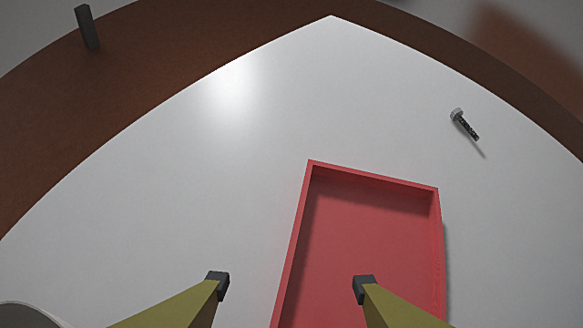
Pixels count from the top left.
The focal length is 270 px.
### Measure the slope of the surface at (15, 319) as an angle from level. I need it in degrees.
76°.

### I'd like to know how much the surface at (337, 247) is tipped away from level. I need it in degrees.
0°.

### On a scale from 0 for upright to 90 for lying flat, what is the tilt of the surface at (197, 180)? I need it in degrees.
90°.

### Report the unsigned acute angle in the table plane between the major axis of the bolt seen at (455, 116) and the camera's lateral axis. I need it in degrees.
72°.

